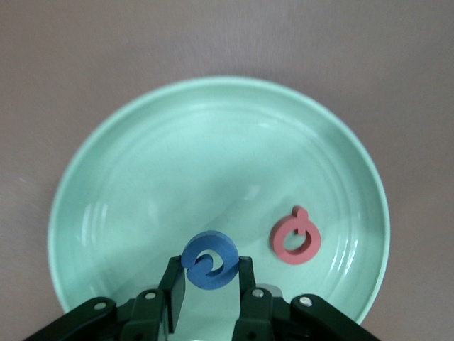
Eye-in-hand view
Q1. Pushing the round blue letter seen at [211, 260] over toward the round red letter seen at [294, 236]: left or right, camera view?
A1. right

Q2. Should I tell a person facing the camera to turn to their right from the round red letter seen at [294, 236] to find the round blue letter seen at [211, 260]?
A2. yes

